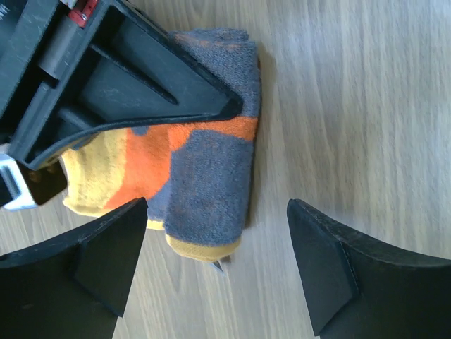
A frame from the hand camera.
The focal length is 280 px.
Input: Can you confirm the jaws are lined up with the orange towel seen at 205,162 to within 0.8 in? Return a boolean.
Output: True
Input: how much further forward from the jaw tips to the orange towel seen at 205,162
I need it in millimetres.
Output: 33 mm in the pointing direction.
